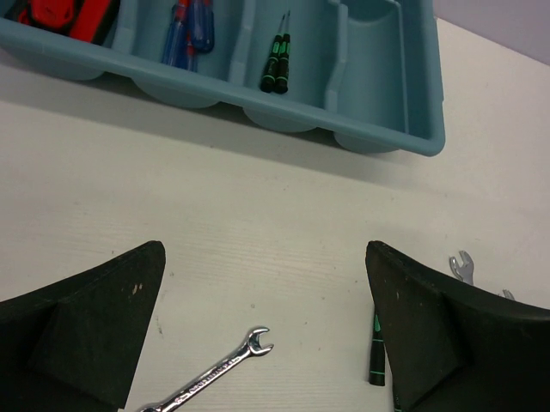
Input: Which side of the wrench at pixel (462, 272) do I put my fingers on to slide it closer to the gripper, left or right, in the camera view?
Output: Right
Input: In a y-up frame laid over the photo, is the y component of the offset vector from the screwdriver at pixel (271, 66) toward the wrench at pixel (462, 272) positive or negative?
Output: Negative
Input: Suppose the frame gets spun around a half turn. Would the wrench at pixel (462, 272) then be to the left or right of the screwdriver at pixel (271, 66)?
Output: Left
